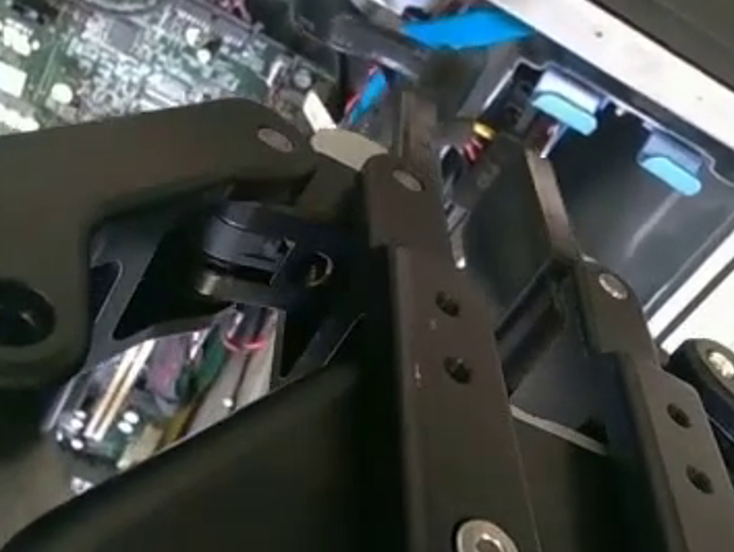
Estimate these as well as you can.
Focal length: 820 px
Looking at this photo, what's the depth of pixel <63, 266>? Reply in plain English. About 77 mm from the camera.
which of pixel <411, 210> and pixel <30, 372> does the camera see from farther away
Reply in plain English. I'd go with pixel <411, 210>.
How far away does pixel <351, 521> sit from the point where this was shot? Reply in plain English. Approximately 75 mm.
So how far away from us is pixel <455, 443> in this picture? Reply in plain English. It's roughly 76 mm from the lens.
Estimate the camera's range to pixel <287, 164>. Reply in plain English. 108 mm.
